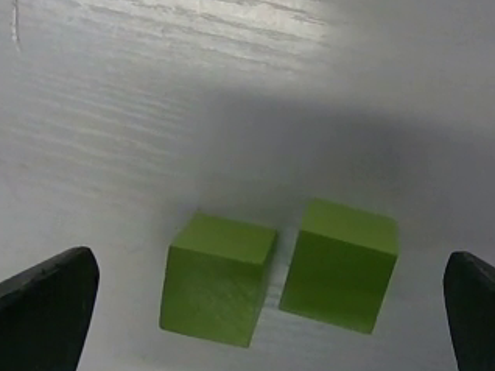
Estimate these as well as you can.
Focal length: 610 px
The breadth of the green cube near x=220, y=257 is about 2.6 cm.
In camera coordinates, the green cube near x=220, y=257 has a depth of 15.5 cm.
